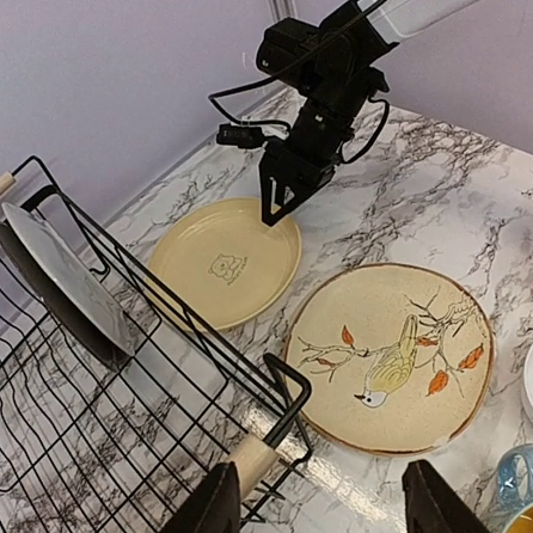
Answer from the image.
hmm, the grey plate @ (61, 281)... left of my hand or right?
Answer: left
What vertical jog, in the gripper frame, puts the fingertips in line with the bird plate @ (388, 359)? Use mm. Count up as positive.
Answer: -141
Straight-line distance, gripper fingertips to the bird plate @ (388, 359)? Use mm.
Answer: 289
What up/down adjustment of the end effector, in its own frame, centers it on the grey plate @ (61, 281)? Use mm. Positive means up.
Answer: -36
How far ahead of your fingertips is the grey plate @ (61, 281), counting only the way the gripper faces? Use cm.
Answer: 19.0
